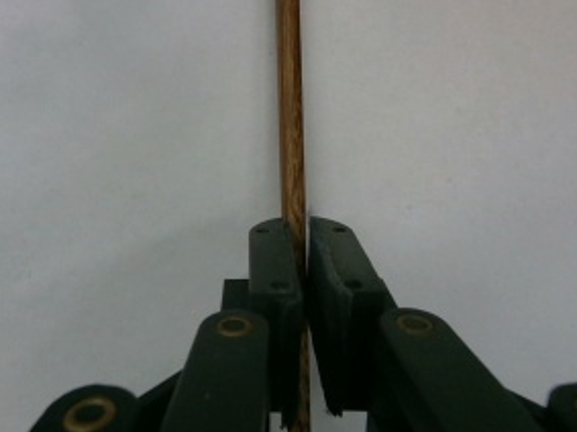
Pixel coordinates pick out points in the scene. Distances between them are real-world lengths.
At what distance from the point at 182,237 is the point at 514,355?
0.318 feet

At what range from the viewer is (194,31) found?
0.423ft

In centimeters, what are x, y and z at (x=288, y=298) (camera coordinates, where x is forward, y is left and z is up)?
(7.3, 0.0, -1.4)

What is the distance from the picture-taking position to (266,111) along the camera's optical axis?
0.128 m

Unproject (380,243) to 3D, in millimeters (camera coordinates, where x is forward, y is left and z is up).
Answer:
(125, -25, -8)

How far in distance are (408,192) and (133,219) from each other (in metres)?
0.077

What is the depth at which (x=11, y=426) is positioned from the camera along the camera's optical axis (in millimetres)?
107

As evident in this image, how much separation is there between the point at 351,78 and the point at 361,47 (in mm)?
10

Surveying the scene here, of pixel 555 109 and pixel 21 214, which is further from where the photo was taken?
pixel 555 109

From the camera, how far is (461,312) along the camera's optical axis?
12.4cm

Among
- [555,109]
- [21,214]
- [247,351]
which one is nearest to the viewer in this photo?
[247,351]

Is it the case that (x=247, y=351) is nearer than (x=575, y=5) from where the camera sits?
Yes

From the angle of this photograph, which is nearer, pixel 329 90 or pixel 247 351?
pixel 247 351

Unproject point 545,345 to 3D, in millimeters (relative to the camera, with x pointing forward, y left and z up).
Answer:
(126, -71, -36)

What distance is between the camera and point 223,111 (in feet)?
0.414

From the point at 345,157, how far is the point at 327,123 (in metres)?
0.011

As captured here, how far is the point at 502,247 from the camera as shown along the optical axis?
129 millimetres

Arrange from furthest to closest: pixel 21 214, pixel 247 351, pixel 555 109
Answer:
pixel 555 109 → pixel 21 214 → pixel 247 351

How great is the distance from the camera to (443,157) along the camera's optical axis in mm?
131

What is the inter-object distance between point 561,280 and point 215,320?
107 mm

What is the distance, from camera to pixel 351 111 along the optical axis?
130mm

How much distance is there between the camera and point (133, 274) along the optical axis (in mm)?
117
